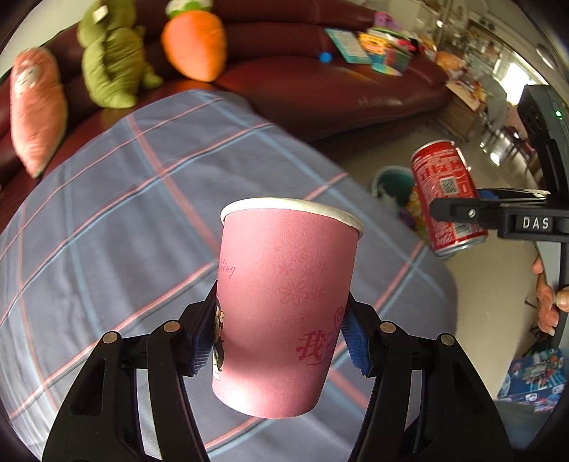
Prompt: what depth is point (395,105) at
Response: 75 cm.

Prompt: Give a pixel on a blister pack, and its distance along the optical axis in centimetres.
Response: Not in view.

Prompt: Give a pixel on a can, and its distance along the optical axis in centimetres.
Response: (436,174), 14 cm

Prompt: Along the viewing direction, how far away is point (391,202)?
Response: 42 cm.

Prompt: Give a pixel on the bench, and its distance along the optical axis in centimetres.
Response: (107,213), 23 cm

